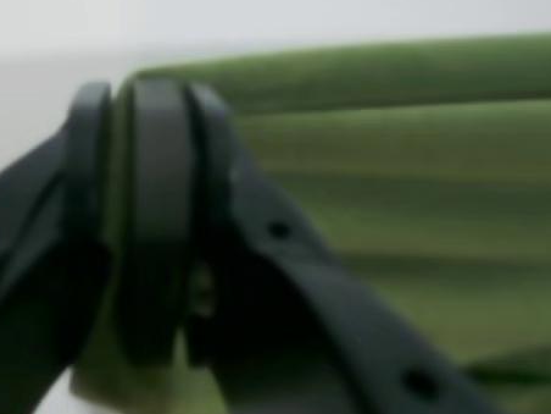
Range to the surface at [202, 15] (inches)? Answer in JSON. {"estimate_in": 7.7}
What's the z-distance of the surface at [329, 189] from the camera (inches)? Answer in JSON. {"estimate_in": 6.7}
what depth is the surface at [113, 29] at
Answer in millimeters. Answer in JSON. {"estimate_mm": 195}
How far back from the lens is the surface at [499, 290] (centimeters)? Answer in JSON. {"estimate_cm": 17.6}
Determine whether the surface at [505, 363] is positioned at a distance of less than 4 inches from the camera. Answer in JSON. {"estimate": false}
